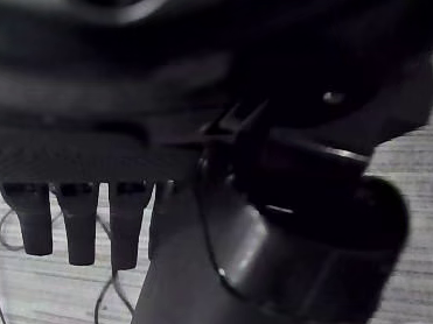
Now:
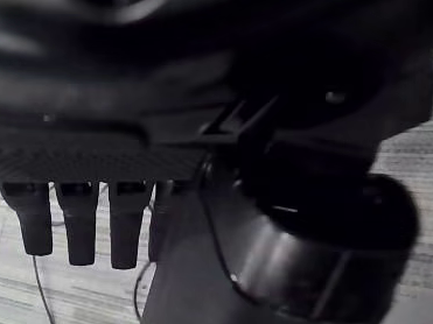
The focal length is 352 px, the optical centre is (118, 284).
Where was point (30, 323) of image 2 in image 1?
out of view
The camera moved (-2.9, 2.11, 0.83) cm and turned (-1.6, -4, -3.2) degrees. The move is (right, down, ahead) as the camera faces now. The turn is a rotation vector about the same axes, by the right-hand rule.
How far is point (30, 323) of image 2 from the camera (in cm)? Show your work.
Same point in image 1: out of view, so can't triangulate
Depth by eye: about 76.8 cm
